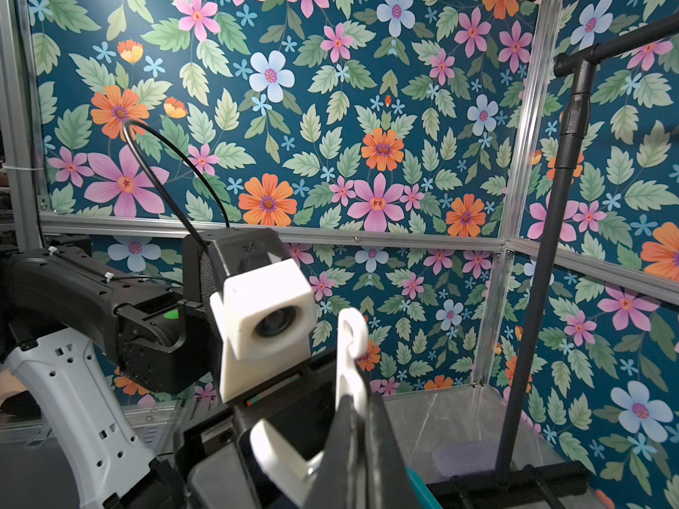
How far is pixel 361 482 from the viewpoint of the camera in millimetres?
65

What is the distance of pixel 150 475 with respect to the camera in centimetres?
37.3

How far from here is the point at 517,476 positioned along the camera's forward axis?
0.510m

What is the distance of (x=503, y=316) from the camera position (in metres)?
0.786

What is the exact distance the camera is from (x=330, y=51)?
576 mm

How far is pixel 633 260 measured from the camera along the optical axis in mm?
482

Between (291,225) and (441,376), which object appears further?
(441,376)

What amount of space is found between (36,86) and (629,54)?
103.6 cm

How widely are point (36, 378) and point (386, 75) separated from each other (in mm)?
706

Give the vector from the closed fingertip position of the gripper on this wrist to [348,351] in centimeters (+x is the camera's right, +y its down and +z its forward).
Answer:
(-0.2, -1.8, 0.0)

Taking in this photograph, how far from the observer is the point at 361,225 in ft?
2.215

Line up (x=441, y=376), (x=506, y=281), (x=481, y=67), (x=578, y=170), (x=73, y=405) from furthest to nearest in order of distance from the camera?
(x=441, y=376) → (x=506, y=281) → (x=481, y=67) → (x=578, y=170) → (x=73, y=405)

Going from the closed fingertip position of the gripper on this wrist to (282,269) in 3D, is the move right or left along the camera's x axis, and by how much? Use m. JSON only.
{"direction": "left", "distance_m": 0.030}

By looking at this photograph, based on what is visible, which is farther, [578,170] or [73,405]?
[578,170]

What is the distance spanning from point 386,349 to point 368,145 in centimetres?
49.3

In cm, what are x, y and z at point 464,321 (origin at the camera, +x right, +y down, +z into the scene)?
(36.2, 17.8, 81.0)

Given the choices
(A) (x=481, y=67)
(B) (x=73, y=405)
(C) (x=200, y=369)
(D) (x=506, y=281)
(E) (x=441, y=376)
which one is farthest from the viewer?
(E) (x=441, y=376)

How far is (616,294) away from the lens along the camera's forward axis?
20.08 inches

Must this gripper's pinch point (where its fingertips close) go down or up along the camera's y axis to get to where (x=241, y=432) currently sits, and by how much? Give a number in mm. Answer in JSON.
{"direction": "down", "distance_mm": 32}

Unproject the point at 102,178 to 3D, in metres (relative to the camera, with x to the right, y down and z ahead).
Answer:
(-0.439, -0.132, 0.550)

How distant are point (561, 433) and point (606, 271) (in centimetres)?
35.7

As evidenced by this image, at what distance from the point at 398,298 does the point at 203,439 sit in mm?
639

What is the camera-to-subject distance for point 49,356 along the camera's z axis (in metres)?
0.333

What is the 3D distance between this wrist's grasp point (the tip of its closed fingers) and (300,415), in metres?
0.076

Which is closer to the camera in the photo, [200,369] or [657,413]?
[200,369]

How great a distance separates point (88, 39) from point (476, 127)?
2.568ft

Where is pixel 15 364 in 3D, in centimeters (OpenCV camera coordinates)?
(-34.2, 10.9, 32.4)
